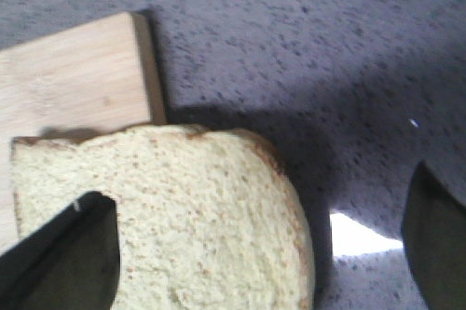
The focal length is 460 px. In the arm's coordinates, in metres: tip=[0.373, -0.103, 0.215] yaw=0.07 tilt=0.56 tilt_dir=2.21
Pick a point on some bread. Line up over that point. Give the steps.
Bread: at (217, 257)
Going straight down, the gripper lands at: (331, 183)
Offset right in the image ≈ -0.044 m
Offset up in the image ≈ -0.028 m
Image right, in the arm's axes = (cos(yaw), sin(yaw)) = (cos(0.07), sin(0.07)) = (0.998, 0.070)
Image up, in the arm's axes = (-sin(yaw), cos(yaw)) = (-0.070, 0.998)
Move = offset right × image right + offset up × image up = -0.044 × (0.998, 0.070) + (-0.028) × (-0.070, 0.998) = (-0.042, -0.031) m
Target = tip + move = (0.373, -0.103) + (-0.042, -0.031) = (0.331, -0.134) m
Length of the move = √((-0.042)² + (-0.031)²) = 0.052 m
Lined up before moving (within 0.02 m)? 0.052 ≥ 0.02, so no
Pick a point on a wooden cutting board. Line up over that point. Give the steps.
Wooden cutting board: at (87, 78)
Going straight down, the gripper lands at: (331, 183)
Offset right in the image ≈ -0.121 m
Offset up in the image ≈ 0.056 m
Image right, in the arm's axes = (cos(yaw), sin(yaw)) = (cos(0.07), sin(0.07)) = (0.998, 0.070)
Image up, in the arm's axes = (-sin(yaw), cos(yaw)) = (-0.070, 0.998)
Move = offset right × image right + offset up × image up = -0.121 × (0.998, 0.070) + 0.056 × (-0.070, 0.998) = (-0.125, 0.047) m
Target = tip + move = (0.373, -0.103) + (-0.125, 0.047) = (0.248, -0.056) m
Length of the move = √((-0.125)² + 0.047²) = 0.134 m
Lined up before moving (within 0.02 m)? 0.134 ≥ 0.02, so no
